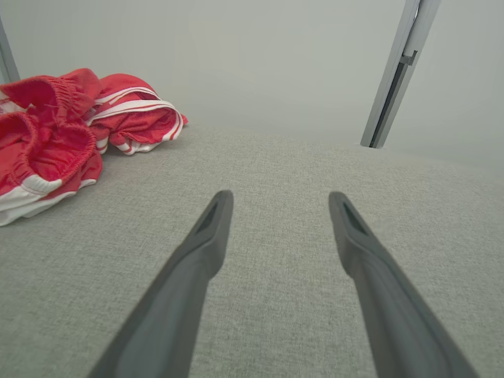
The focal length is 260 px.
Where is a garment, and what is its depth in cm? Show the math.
Location: (43, 136)
Edges: (55, 76), (80, 188)
Span in the image = sqrt((80 - 55)^2 + (188 - 76)^2) = 115 px
Physical span ≈ 10.7 cm
Depth = focal length * physical span / span in the image = 260 * 10.7 / 115 = 24.2 cm
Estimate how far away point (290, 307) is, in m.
0.179
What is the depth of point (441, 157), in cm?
76.8
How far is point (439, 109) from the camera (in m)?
0.695
